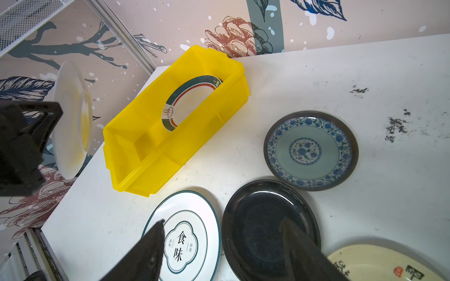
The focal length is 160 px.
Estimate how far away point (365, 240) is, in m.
0.214
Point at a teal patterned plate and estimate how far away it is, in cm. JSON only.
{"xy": [310, 142], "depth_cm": 30.2}
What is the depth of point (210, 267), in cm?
27.0
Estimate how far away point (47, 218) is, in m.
0.565
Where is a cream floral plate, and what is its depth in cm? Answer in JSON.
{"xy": [368, 262], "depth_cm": 20.0}
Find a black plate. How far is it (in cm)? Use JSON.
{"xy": [266, 201], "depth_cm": 27.9}
